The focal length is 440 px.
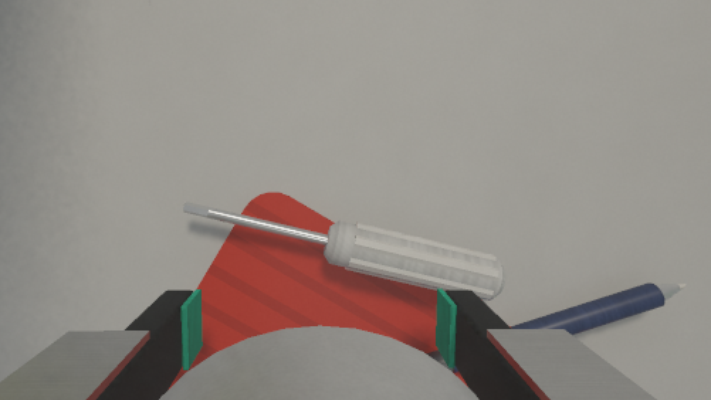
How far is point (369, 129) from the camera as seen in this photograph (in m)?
0.19

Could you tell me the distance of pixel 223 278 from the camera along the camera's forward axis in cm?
18.6

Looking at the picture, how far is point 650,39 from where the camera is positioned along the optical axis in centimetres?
20.1

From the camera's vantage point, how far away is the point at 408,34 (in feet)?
0.62

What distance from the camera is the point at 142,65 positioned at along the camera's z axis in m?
0.18

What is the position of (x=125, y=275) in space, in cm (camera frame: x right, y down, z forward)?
(-9.9, 3.3, 18.3)

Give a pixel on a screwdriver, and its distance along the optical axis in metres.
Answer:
[386,254], 0.174 metres

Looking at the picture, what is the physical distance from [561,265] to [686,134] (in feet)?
0.27

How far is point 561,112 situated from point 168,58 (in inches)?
6.78

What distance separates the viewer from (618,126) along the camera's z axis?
203 mm

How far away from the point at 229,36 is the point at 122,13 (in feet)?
0.15

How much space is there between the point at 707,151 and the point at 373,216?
155 millimetres

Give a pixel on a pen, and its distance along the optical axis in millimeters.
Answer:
[598, 311], 195 millimeters

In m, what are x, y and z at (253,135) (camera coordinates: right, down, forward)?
(-0.044, -0.028, 0.185)

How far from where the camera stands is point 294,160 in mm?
188

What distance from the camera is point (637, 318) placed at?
0.692 feet
